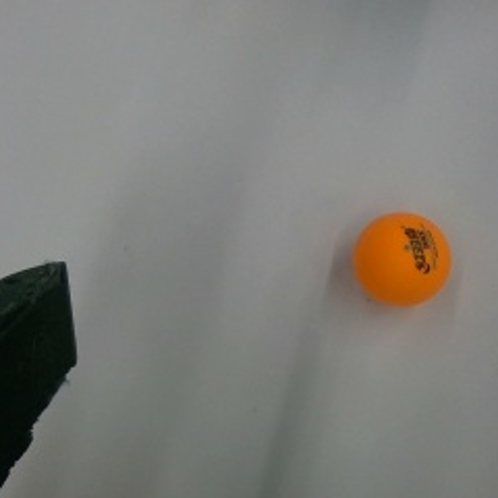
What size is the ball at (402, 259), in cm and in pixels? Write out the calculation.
True span ≈ 3.8 cm
Opposite edges: (353, 259), (451, 259)
Apparent span = 451 - 353 = 98 px
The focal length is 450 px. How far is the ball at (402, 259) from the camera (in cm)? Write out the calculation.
Depth = focal length · true span / apparent span = 450 · 3.8 / 98 = 17.4 cm
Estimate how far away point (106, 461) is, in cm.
21.8
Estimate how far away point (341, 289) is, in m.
0.219
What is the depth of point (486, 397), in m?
0.195
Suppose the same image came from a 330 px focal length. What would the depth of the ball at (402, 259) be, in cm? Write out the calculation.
Depth = focal length · true span / apparent span = 330 · 3.8 / 98 = 12.8 cm
